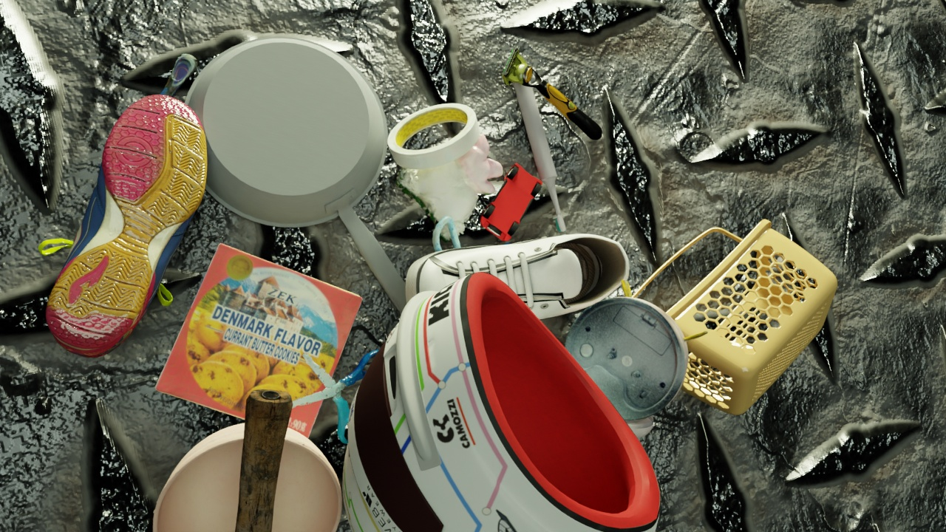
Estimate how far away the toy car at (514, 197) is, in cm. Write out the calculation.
Edges: (529, 173), (491, 233)
Physical size ≈ 7.6 cm
Size in pixels = √((529 − 491)² + (233 − 173)²) = 71 px
Focal length ≈ 680 px
Distance from the camera = focal length × physical size ÷ size in pixels = 680 × 7.6 ÷ 71 = 72.8 cm
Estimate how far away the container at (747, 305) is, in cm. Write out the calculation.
Edges: (815, 257), (683, 389)
Physical size ≈ 20.6 cm
Size in pixels = √((815 − 683)² + (389 − 257)²) = 187 px
Distance from the camera = focal length × physical size ÷ size in pixels = 680 × 20.6 ÷ 187 = 74.9 cm
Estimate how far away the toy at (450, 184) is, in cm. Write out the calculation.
Edges: (421, 203), (486, 138)
Physical size ≈ 9.6 cm
Size in pixels = √((486 − 421)² + (203 − 138)²) = 92 px
Distance from the camera = focal length × physical size ÷ size in pixels = 680 × 9.6 ÷ 92 = 71.0 cm
